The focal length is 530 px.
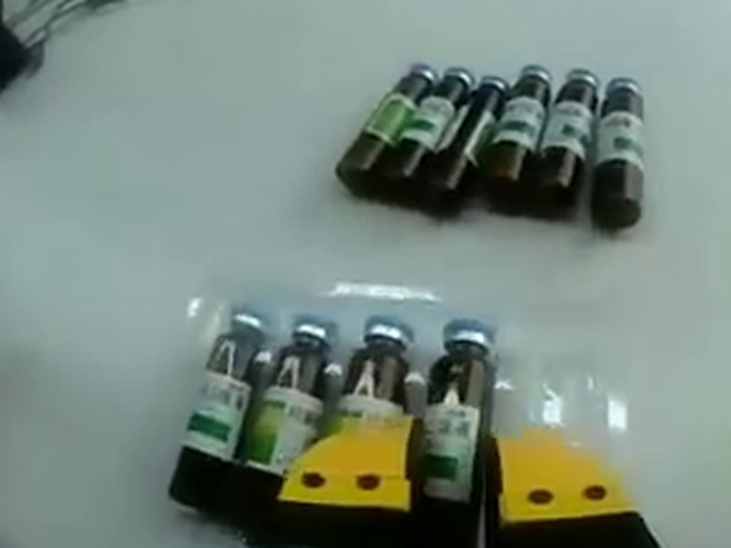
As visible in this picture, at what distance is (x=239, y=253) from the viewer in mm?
218

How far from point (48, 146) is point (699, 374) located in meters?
0.41

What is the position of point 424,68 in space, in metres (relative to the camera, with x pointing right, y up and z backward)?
(0.025, 0.093, -0.227)

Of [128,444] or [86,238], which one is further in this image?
[86,238]

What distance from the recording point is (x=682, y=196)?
16.7 cm

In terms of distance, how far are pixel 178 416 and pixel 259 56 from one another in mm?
227

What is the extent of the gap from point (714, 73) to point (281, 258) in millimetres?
212

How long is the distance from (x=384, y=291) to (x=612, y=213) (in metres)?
0.08

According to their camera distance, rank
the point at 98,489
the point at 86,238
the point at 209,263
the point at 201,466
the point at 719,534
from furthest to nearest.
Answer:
the point at 86,238
the point at 209,263
the point at 98,489
the point at 201,466
the point at 719,534

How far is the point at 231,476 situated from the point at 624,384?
4.56 inches

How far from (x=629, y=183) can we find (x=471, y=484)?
0.11 meters

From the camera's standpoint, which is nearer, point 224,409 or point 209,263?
point 224,409

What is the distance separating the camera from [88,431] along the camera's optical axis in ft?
0.62

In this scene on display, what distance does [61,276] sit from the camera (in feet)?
0.81

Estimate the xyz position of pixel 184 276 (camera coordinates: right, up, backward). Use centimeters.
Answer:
(-7.8, -0.4, -22.0)

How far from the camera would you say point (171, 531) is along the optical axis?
157 millimetres

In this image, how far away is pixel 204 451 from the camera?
0.15 metres

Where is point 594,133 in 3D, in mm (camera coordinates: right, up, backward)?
(87, 52, -183)

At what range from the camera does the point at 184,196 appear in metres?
0.25

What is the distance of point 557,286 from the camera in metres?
0.17

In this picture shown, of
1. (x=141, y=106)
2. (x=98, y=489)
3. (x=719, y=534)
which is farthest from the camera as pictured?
(x=141, y=106)

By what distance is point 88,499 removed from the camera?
17.2 centimetres
